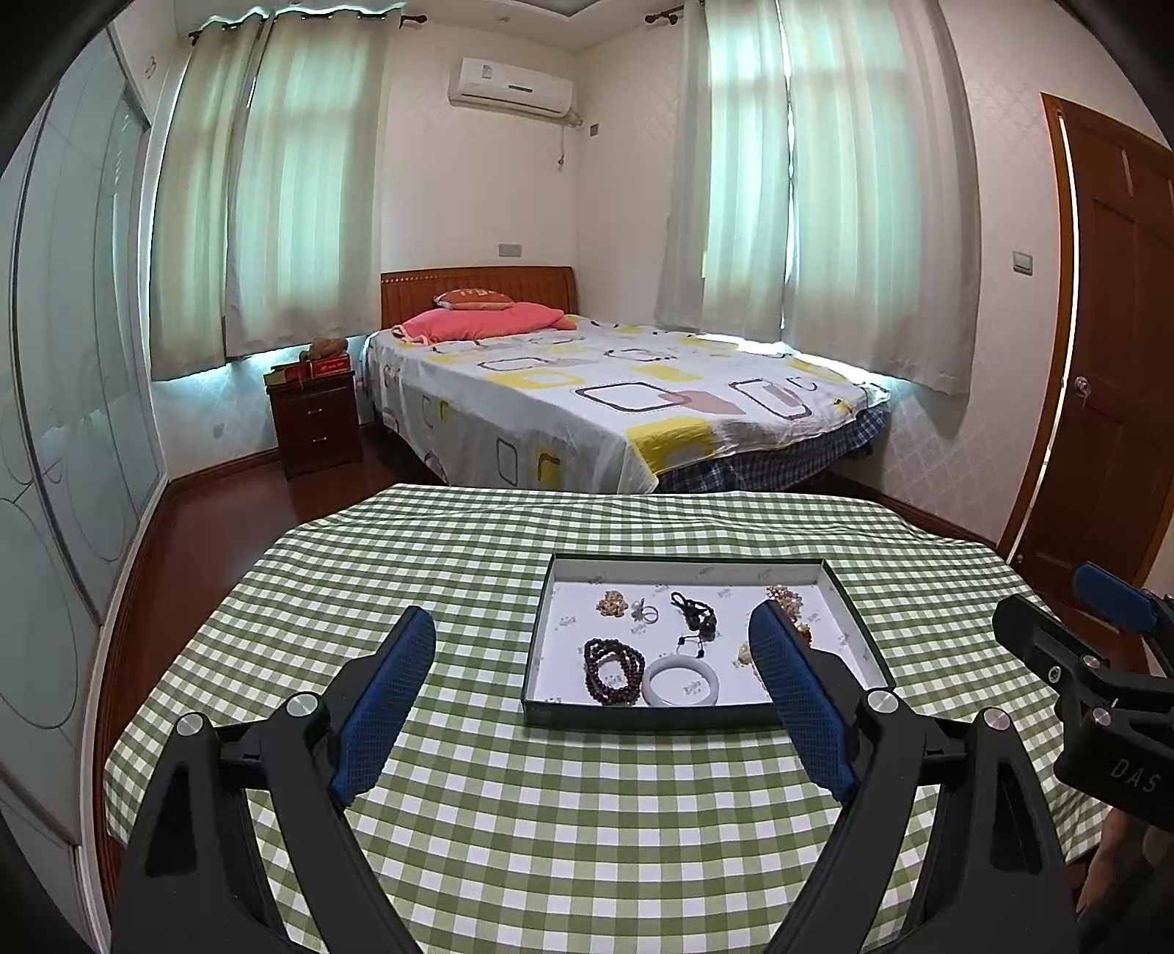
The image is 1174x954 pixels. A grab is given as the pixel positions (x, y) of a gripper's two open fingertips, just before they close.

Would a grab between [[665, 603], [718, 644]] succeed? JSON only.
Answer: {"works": false, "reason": "slips"}

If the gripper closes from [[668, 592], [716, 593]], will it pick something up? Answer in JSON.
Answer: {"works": false, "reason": "misses"}

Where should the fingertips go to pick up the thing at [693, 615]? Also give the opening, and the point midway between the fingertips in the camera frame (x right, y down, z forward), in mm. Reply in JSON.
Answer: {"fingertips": [[673, 599], [725, 641]], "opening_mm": 81, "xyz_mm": [111, 136, 455]}

